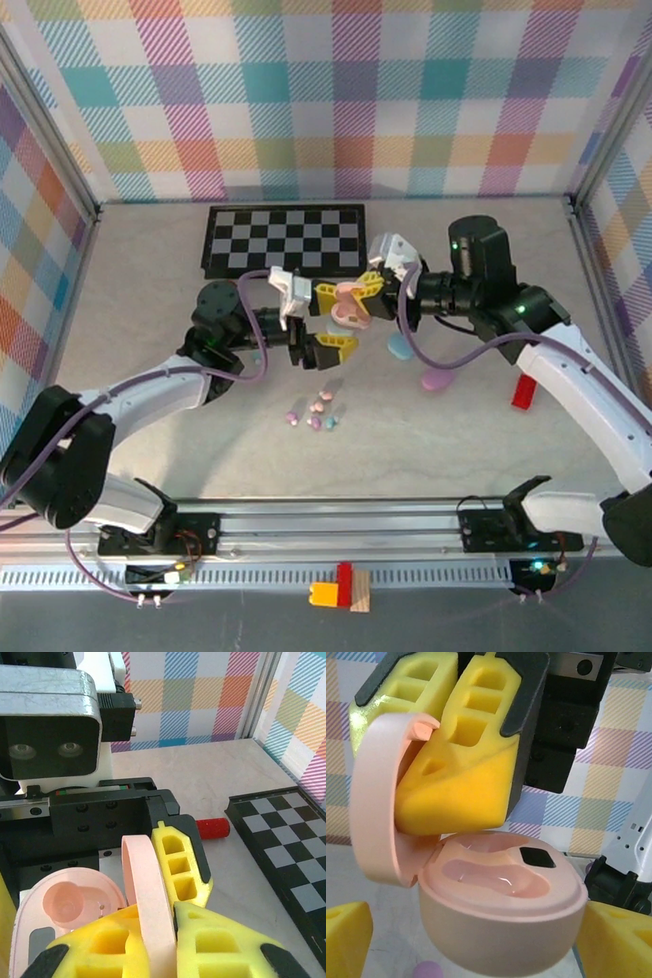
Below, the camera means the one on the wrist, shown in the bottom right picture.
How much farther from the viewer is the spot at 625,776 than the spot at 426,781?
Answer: 63.2 centimeters
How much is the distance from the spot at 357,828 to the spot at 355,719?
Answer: 5.0 centimeters
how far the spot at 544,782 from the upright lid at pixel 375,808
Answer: 10.6 centimeters
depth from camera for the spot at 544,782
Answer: 13.9 centimeters
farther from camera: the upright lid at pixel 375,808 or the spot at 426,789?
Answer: The spot at 426,789
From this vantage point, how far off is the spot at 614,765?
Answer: 68.6 centimeters
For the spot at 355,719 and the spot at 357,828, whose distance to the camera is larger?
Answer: The spot at 355,719
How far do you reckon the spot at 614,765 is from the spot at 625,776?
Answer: 4.5 centimeters
